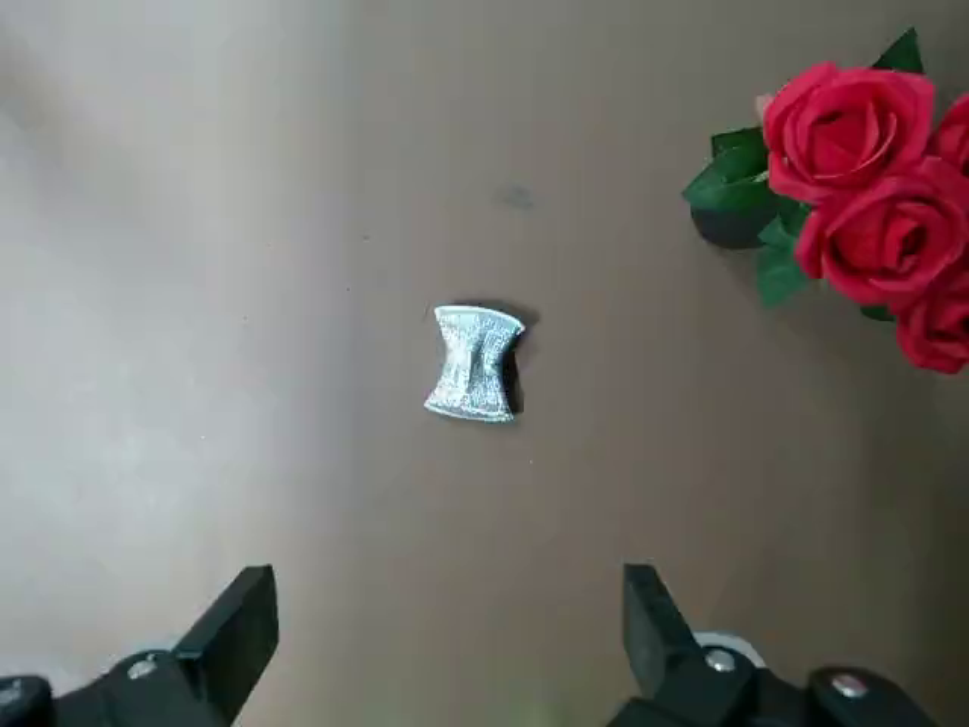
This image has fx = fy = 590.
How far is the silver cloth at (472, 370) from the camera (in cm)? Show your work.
True size ≈ 11.9 cm
Edge pixels: (466, 419), (481, 307)
Size in the image = √((481 - 466)² + (419 - 307)²) = 113 px
Distance from the camera = focal length × true size / size in the image = 590 × 11.9 / 113 = 62.1 cm
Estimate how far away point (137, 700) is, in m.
0.088
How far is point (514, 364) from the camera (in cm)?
62.9
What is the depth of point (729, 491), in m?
0.641
